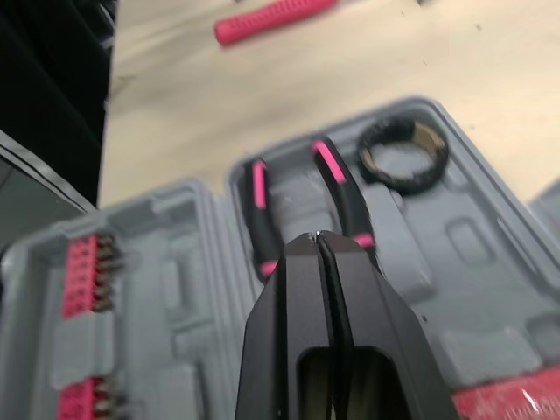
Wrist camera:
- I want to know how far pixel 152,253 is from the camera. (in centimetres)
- ~18.6 centimetres
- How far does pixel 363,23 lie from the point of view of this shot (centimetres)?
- ~26.5 centimetres
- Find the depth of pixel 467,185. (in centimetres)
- ~16.0 centimetres
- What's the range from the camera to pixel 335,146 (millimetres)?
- ~188 millimetres
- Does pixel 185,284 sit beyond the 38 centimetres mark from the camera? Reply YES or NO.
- NO
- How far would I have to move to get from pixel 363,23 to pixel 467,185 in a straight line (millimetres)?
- ~171 millimetres
